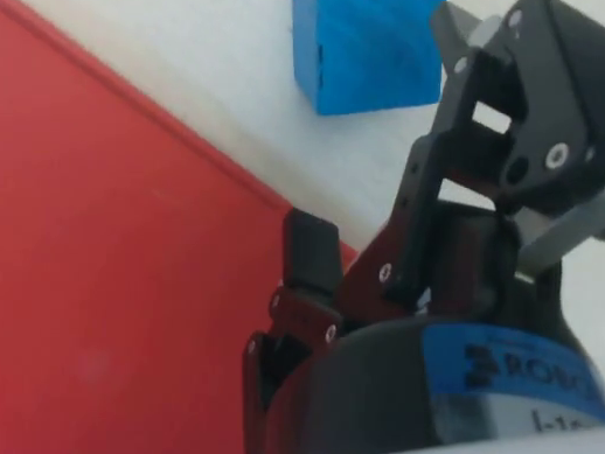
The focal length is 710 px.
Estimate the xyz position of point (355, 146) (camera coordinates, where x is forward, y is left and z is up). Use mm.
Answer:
(331, -25, 38)

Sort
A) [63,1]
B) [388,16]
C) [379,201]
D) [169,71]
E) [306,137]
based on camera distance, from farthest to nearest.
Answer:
[379,201] > [306,137] > [169,71] > [63,1] > [388,16]

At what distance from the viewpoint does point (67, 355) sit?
35.7 cm

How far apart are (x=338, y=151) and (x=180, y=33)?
0.090 meters

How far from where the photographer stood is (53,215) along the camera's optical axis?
1.045 feet

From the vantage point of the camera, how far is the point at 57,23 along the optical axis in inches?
11.00

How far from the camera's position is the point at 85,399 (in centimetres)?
37.3

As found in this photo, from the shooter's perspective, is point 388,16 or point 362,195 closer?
point 388,16

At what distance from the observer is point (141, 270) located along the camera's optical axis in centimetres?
34.1

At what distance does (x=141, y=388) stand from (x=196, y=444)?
5.3 cm

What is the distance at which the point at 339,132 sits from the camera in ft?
1.069

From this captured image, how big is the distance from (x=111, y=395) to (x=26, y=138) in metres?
0.148

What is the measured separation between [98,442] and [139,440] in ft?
0.072

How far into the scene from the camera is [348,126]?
0.325m

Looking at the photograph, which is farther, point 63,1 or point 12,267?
point 12,267

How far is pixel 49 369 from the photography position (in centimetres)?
35.9

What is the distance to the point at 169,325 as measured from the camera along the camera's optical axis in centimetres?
36.0

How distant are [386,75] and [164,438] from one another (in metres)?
0.245

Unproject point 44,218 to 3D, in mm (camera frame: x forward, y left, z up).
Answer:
(318, 116, 4)

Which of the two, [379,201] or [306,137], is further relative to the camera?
[379,201]

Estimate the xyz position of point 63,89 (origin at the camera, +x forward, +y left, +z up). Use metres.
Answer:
(0.291, 0.099, 0.057)

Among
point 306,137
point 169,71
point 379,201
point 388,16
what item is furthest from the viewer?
point 379,201

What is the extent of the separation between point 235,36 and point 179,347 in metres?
0.164
